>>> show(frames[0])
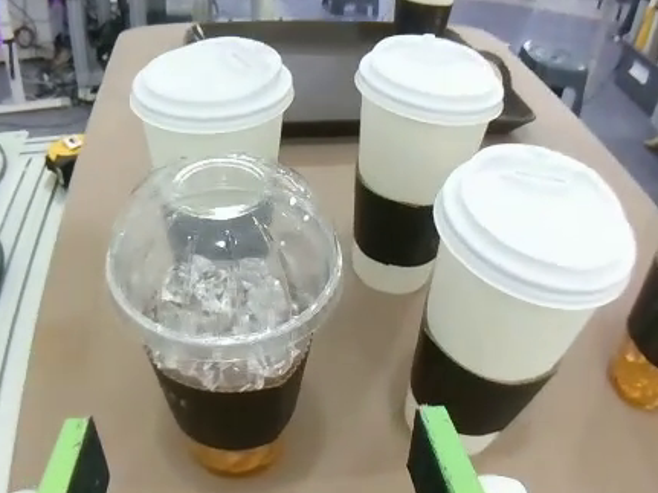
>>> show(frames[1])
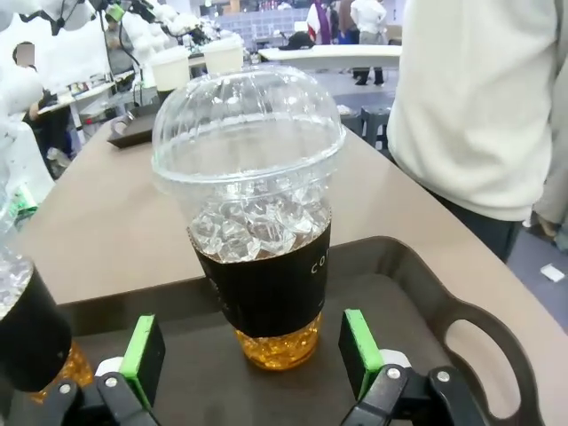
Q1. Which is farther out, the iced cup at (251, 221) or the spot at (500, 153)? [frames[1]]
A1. The spot at (500, 153)

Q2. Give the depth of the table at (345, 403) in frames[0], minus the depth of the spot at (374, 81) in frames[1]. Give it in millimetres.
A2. -4465 mm

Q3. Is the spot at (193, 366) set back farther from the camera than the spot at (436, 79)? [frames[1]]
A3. No

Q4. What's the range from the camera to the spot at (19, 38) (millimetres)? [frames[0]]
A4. Roughly 2516 mm

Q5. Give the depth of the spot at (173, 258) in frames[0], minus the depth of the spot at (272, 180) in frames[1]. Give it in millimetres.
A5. 77 mm

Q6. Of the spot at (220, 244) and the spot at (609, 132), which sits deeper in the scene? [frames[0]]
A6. The spot at (609, 132)

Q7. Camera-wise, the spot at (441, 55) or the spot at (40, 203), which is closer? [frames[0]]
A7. The spot at (441, 55)

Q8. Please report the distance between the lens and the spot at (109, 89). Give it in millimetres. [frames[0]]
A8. Roughly 609 mm

